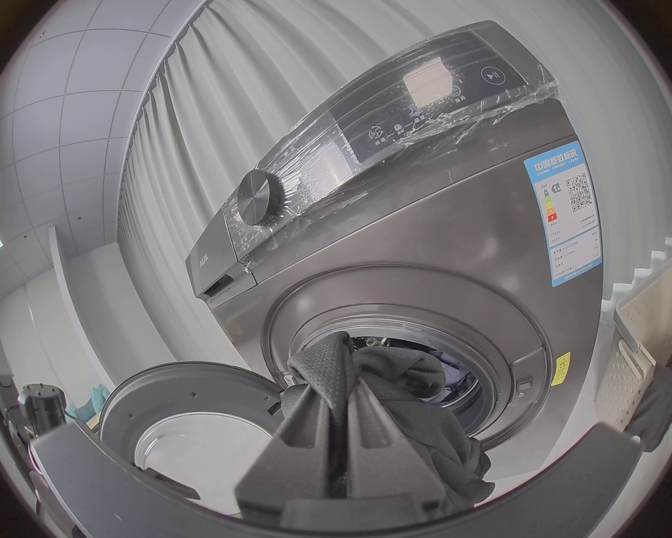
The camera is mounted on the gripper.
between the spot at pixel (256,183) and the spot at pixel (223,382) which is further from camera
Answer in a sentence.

The spot at pixel (223,382) lies farther out.

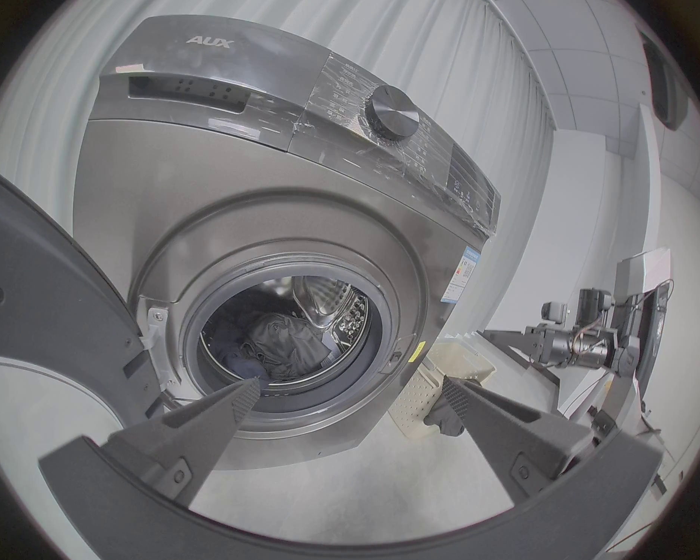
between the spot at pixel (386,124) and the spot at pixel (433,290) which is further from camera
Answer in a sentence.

The spot at pixel (433,290) lies farther out.

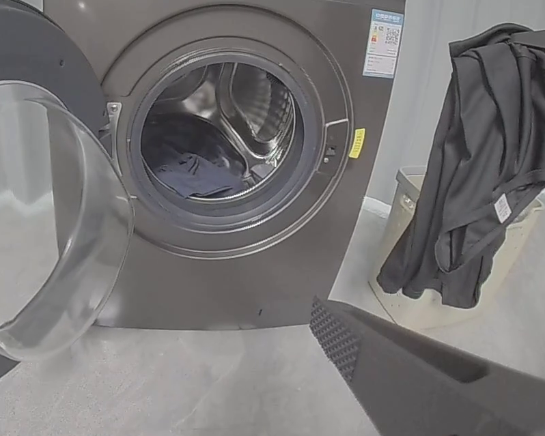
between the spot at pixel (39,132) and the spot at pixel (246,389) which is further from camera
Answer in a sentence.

The spot at pixel (246,389) lies farther out.

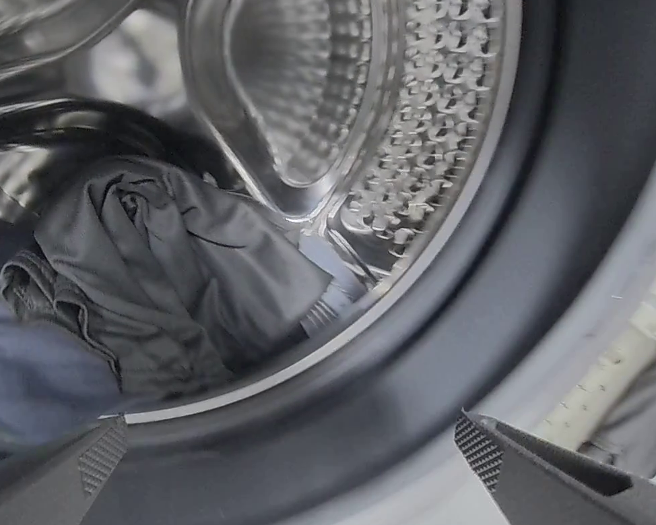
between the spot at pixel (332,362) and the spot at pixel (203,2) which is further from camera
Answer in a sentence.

The spot at pixel (203,2) lies farther out.

